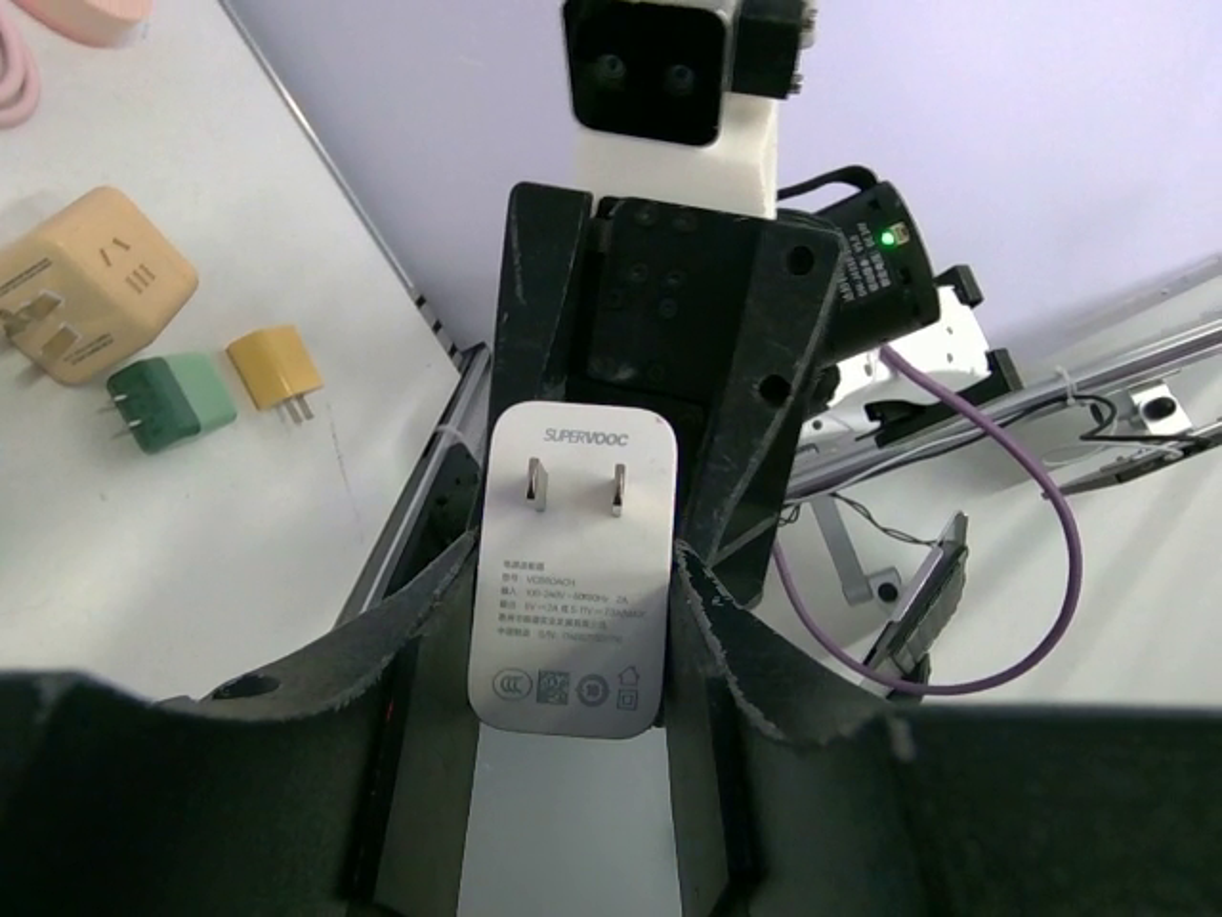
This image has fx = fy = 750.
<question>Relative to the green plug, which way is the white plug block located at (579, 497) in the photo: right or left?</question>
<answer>Right</answer>
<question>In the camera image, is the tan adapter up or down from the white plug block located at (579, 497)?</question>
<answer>Up</answer>
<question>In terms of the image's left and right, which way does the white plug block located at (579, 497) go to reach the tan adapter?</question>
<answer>Left</answer>
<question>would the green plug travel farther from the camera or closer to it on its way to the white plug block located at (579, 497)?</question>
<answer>Closer</answer>
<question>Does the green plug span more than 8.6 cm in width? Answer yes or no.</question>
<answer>No</answer>
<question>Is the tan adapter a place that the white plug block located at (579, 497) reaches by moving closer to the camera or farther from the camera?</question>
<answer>Farther</answer>
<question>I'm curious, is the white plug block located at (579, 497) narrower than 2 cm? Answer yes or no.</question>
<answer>No</answer>
